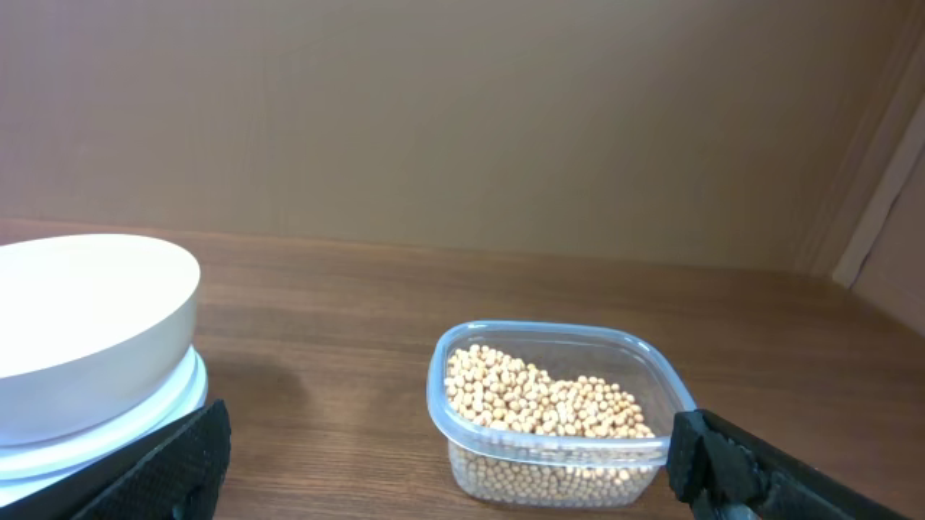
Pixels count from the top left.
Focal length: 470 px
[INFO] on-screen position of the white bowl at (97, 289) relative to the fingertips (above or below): above
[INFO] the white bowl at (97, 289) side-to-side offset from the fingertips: left 10.7 inches
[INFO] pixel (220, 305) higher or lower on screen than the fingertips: higher
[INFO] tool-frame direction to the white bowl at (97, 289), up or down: down
